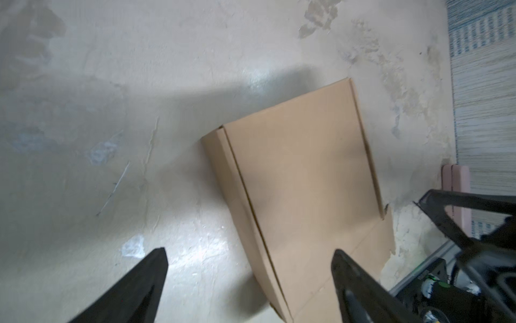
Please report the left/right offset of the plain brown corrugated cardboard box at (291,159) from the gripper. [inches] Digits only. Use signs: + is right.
+1.3
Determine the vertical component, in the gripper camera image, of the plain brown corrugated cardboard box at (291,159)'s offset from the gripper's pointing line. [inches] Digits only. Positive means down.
-0.8
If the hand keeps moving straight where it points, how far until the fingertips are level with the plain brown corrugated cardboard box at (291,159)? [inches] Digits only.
2.6
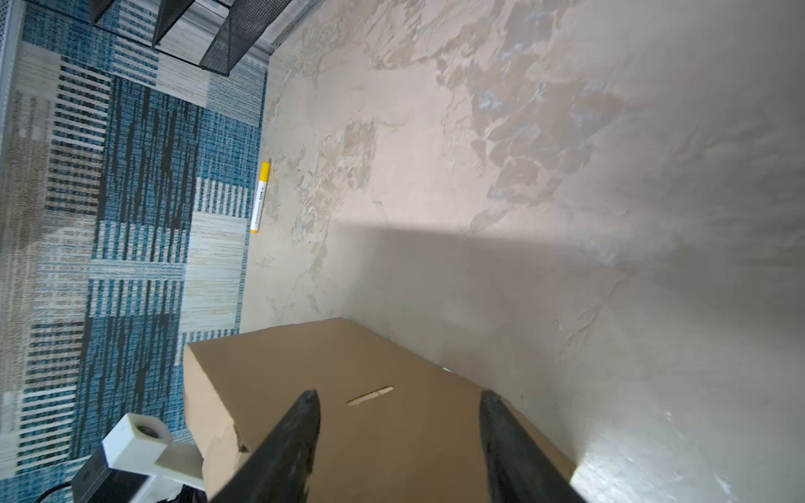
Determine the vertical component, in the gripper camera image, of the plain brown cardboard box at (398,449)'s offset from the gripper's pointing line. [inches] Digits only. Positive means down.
+2.7
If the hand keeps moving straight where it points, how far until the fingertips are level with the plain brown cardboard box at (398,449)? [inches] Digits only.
1.1
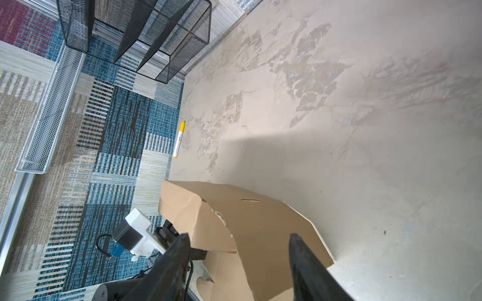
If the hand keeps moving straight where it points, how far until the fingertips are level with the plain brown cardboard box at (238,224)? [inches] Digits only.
2.5
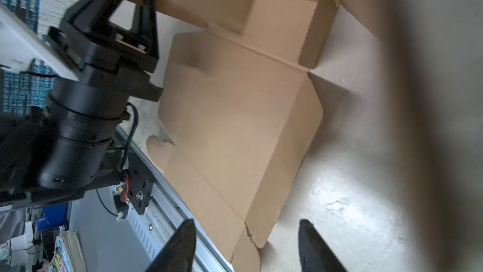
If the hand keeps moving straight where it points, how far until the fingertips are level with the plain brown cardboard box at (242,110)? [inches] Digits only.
5.0
